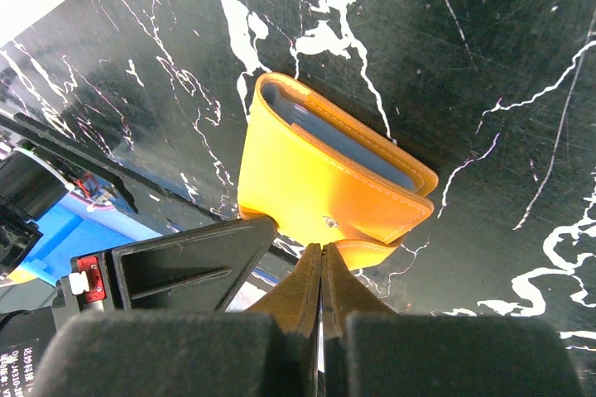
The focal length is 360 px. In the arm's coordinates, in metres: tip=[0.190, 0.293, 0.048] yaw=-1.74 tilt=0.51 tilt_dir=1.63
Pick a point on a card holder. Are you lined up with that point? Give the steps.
Card holder: at (341, 188)
Going straight down, the gripper lands at: (337, 220)
Error right in the image ~ 0.001 m
Error up in the image ~ 0.025 m
Image right, in the arm's axes = (cos(yaw), sin(yaw)) = (cos(-1.74), sin(-1.74)) = (-0.168, -0.986)
Image up, in the arm's axes = (-sin(yaw), cos(yaw)) = (0.986, -0.168)
Move = error right * image right + error up * image up = 0.001 * (-0.168, -0.986) + 0.025 * (0.986, -0.168) = (0.024, -0.005) m
Target = tip + move = (0.190, 0.293) + (0.024, -0.005) = (0.214, 0.288) m
Length of the move = sqrt(0.024**2 + (-0.005)**2) = 0.025 m
Lined up (within 0.02 m)? 0.025 >= 0.02, so no
